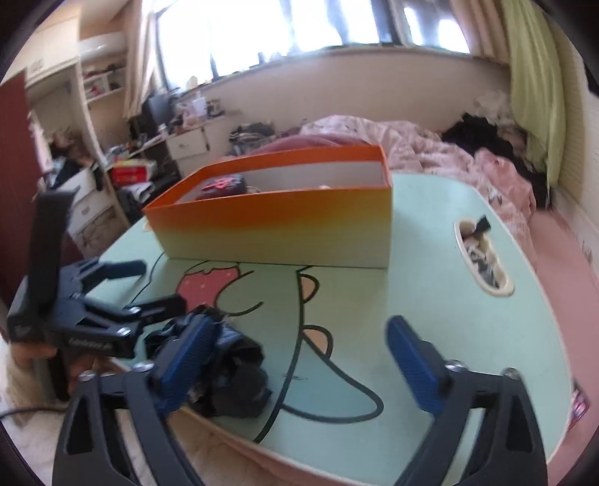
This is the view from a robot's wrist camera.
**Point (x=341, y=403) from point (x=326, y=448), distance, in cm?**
The straight-line distance between point (x=341, y=403) and point (x=326, y=448) is 3 cm.

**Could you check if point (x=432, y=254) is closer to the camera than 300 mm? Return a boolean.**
True

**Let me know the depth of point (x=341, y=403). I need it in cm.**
The range from the camera to point (x=341, y=403) is 10 cm.

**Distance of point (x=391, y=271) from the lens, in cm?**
The estimated depth of point (x=391, y=271) from the camera is 17 cm.

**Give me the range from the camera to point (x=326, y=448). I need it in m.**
The depth of point (x=326, y=448) is 0.08 m.

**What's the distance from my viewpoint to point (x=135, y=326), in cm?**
Along the camera's viewing axis, point (x=135, y=326) is 12 cm out.

